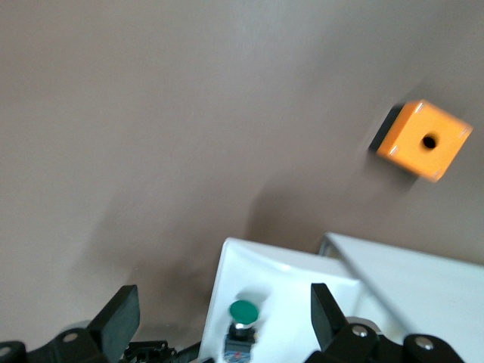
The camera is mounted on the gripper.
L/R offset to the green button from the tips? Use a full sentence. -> The off-center distance of the green button from the gripper centerline is 14 millimeters to the right.
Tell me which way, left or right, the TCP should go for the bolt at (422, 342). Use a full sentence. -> Relative to the gripper, the bolt at (422, 342) is on the right.
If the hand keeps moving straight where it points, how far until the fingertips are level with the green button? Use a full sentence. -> Along the gripper's pointing direction, the green button lies ahead of the fingertips by 182 millimeters.
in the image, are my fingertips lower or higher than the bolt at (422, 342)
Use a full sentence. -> In the image, the fingertips appear higher than the bolt at (422, 342).
